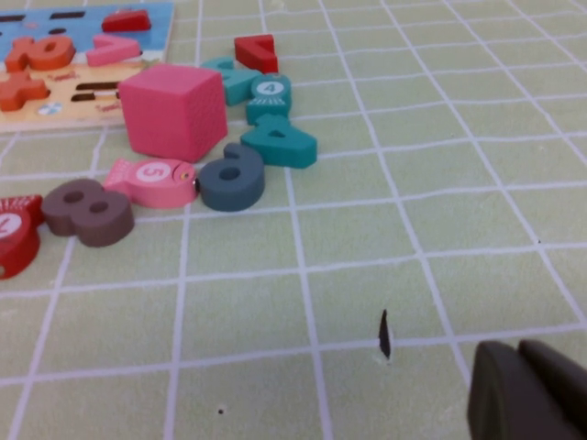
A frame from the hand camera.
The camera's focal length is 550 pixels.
From the viewpoint of this photo, the magenta cube at (173,111) is 26.9 cm away.
Along the camera's viewing axis, the board at (156,17) is 43.3 cm out.
Of the spot at pixel (507,246) and the spot at pixel (476,105), the more remote from the camera is the spot at pixel (476,105).
Of the spot at pixel (182,298) and the spot at pixel (540,356), the lower depth value goes to the spot at pixel (540,356).
The spot at pixel (38,233) and the board at (156,17) sit about 24.7 cm from each other.
In this image, the depth of the spot at pixel (21,18) is roughly 43.5 cm.
The estimated depth of the spot at pixel (248,108) from the camera is 31.1 cm.
Looking through the camera, the spot at pixel (38,233) is about 25.0 cm away.
